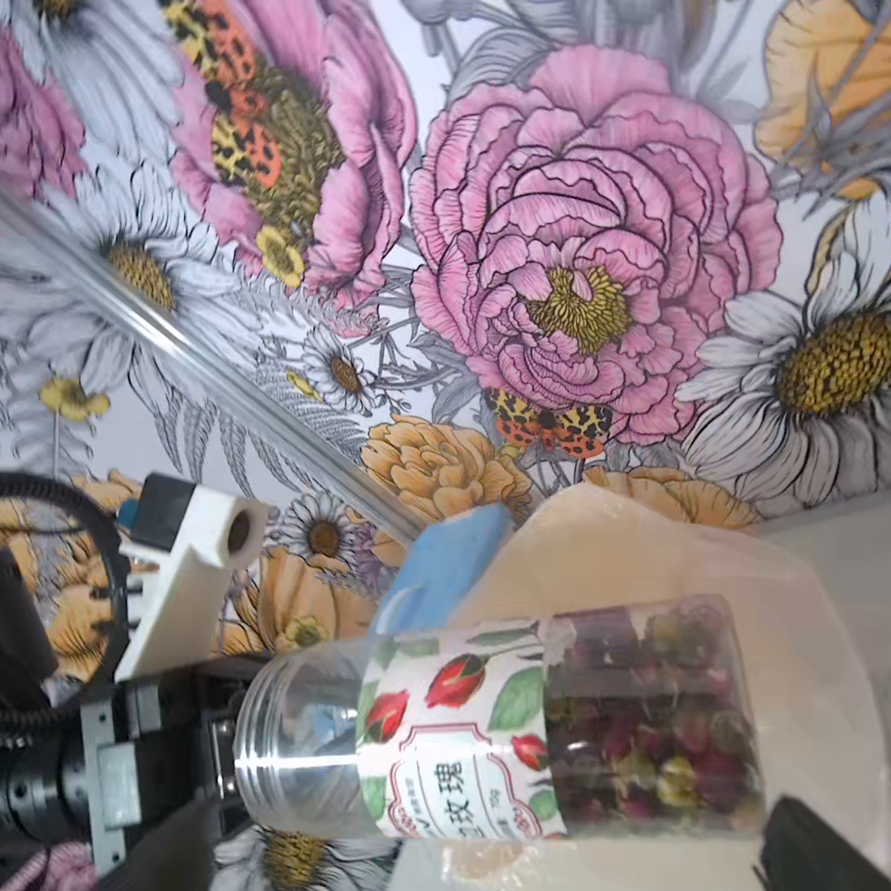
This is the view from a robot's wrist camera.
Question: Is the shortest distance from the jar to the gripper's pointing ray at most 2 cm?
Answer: no

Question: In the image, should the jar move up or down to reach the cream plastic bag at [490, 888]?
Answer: down

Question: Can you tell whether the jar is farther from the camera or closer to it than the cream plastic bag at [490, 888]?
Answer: closer

